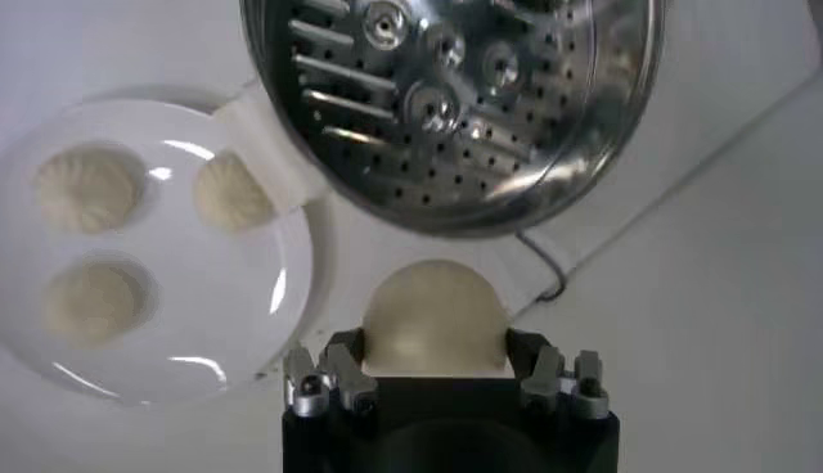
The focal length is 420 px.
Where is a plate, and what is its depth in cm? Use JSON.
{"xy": [226, 282], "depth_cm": 47.6}
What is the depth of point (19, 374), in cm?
44.4
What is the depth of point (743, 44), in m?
0.592
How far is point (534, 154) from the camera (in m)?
0.367
